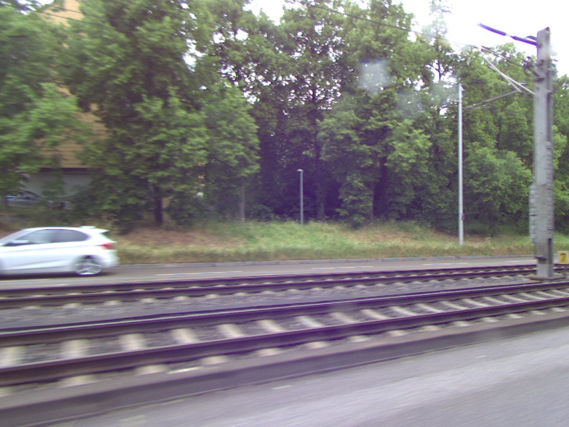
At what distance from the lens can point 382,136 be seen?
86.5ft

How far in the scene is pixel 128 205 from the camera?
2027 cm

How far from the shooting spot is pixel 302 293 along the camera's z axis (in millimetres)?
9016

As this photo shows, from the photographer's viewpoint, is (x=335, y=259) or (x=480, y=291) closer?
(x=480, y=291)

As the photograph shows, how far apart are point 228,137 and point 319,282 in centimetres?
1216

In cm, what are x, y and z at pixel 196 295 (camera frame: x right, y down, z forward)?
(-180, 162, 863)

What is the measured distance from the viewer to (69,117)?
16.6 metres

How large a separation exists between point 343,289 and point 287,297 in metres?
2.08

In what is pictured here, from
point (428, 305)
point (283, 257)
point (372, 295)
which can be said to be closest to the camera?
point (428, 305)

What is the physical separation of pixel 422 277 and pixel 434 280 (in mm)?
748

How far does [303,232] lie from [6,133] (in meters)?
14.3

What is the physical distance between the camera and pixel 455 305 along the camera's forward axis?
25.5 feet

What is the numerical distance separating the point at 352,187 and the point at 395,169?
3.29 metres

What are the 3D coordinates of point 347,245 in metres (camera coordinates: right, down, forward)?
(3.39, 1.65, 22.22)

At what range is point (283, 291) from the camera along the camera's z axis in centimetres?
913

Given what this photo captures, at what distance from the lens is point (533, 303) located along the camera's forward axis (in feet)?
24.5

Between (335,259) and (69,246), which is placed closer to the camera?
(69,246)

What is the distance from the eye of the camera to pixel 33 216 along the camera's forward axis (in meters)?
19.8

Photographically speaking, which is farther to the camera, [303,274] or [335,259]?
[335,259]

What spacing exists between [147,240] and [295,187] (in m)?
18.8

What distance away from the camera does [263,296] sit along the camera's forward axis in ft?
28.7

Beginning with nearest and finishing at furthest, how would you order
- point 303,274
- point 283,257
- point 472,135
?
1. point 303,274
2. point 283,257
3. point 472,135

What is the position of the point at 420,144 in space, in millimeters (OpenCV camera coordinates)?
(8138, -3984, 24445)
